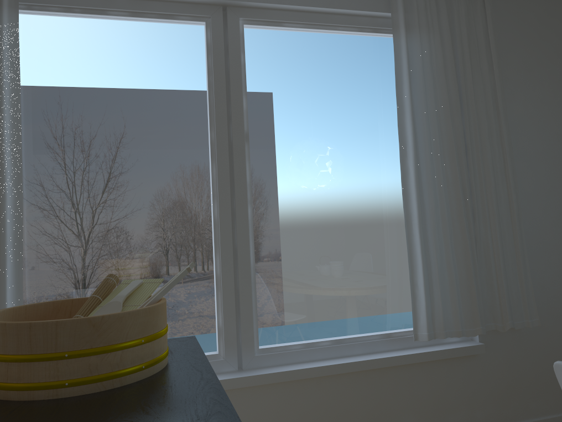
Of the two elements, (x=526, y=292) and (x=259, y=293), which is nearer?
(x=259, y=293)

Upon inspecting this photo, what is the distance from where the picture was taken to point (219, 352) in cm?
251

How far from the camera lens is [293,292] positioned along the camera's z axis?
104 inches

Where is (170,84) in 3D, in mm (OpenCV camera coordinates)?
(-581, -661, 2527)

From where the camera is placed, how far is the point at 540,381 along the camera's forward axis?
9.59 ft

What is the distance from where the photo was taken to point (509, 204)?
2.87 m

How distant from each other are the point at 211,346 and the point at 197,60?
1491 mm

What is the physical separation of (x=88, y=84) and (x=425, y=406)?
244 centimetres

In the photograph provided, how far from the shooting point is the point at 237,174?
8.41 ft

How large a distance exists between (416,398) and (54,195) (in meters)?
2.14

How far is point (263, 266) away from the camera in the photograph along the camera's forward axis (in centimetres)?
261

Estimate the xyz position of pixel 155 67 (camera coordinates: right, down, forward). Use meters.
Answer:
(-0.65, -0.75, 2.51)

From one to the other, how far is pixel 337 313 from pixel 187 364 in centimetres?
171

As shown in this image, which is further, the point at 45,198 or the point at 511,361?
the point at 511,361

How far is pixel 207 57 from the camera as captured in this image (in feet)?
8.44

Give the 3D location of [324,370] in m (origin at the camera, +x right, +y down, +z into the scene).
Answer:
(0.22, 0.80, 2.52)

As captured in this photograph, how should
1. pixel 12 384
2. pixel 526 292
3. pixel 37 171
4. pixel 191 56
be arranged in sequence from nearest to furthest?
pixel 12 384
pixel 37 171
pixel 191 56
pixel 526 292

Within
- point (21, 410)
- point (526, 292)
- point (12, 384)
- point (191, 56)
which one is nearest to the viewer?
point (21, 410)

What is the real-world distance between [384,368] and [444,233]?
0.79 meters

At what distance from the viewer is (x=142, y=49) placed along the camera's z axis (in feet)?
8.20

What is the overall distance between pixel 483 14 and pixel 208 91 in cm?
175

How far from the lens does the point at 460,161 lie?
276 cm

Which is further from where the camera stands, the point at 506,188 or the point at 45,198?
the point at 506,188
